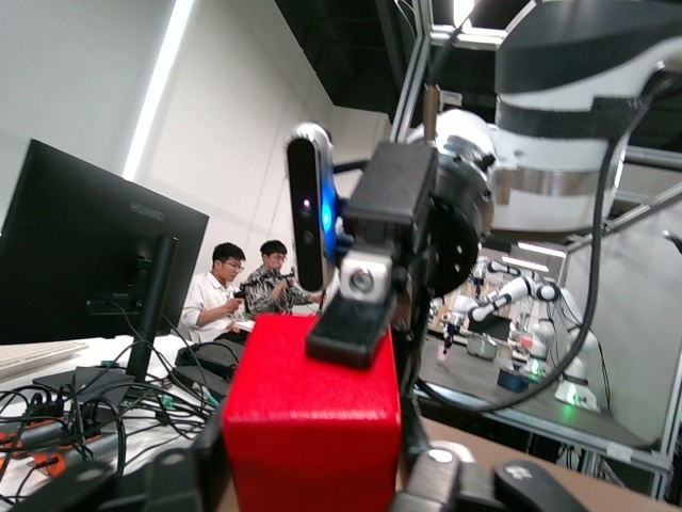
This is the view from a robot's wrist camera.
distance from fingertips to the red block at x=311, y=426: 0.054 meters
